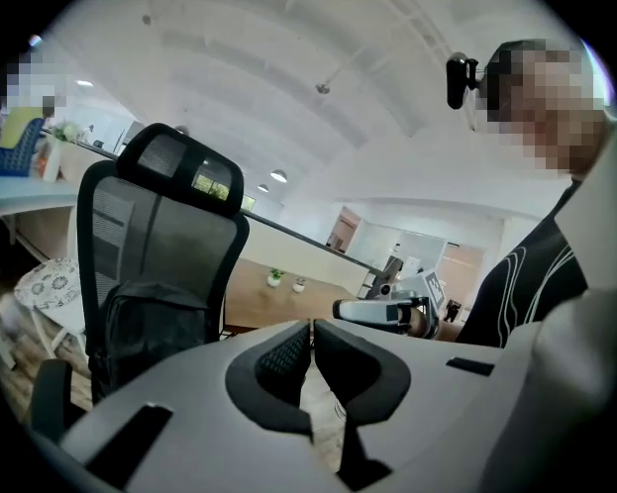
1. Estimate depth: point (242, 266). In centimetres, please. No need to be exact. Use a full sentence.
The depth of point (242, 266) is 78 cm.
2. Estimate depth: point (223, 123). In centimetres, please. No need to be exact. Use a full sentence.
The depth of point (223, 123) is 316 cm.
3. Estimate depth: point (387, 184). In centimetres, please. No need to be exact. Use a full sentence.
The depth of point (387, 184) is 231 cm.
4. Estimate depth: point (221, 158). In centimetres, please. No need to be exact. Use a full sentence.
The depth of point (221, 158) is 39 cm.
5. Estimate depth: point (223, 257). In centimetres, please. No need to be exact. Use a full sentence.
The depth of point (223, 257) is 48 cm.
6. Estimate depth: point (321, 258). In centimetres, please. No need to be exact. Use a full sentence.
The depth of point (321, 258) is 118 cm.
